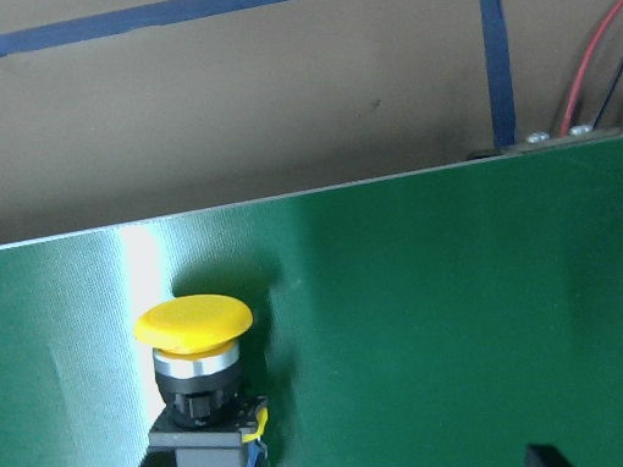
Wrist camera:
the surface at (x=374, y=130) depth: 0.265m
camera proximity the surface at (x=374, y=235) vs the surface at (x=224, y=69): the surface at (x=374, y=235)
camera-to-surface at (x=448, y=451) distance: 0.208m
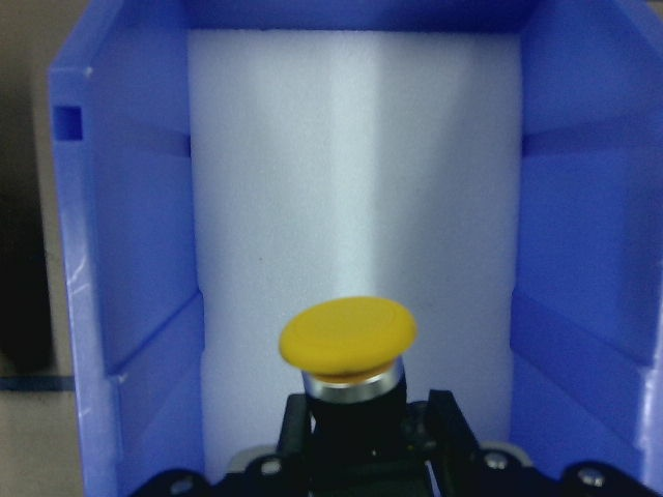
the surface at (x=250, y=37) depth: 0.247m
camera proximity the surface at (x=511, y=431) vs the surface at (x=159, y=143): the surface at (x=159, y=143)
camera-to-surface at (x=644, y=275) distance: 0.167m
